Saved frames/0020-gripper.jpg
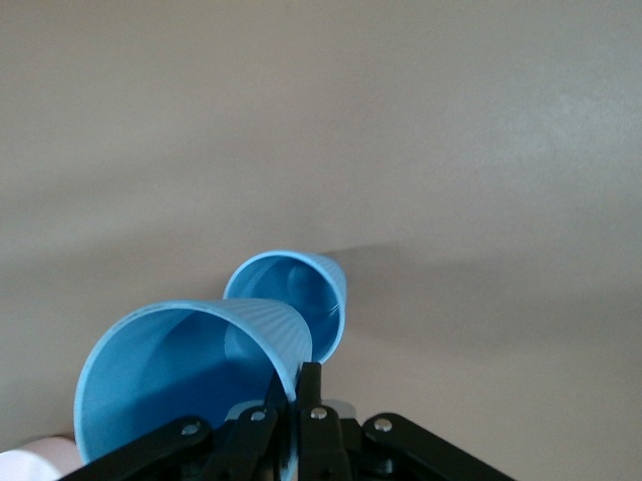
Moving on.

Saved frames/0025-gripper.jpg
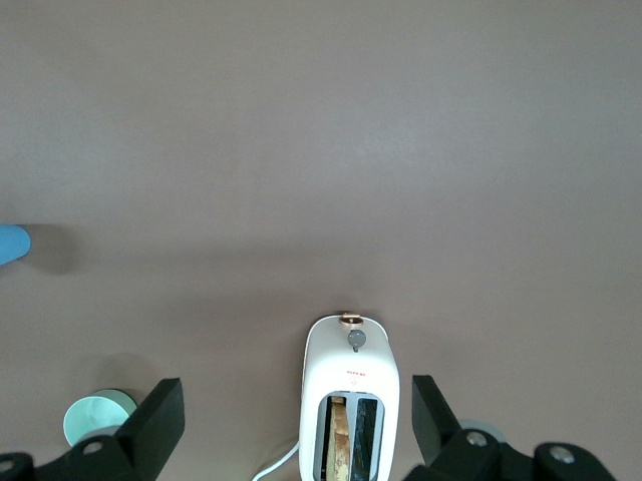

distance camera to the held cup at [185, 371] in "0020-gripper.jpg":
0.194 metres.
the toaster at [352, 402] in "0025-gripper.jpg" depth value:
0.521 metres.
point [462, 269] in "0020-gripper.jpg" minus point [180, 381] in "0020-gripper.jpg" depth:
0.138 metres.
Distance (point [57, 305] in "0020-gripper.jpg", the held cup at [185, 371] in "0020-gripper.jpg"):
0.302 metres.
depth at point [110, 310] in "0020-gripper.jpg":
0.394 metres.
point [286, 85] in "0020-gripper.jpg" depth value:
0.345 metres.
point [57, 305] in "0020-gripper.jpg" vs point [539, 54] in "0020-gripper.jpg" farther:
Point [57, 305] in "0020-gripper.jpg".
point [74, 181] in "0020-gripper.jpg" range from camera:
0.390 metres.
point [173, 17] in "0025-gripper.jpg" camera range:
0.596 metres.
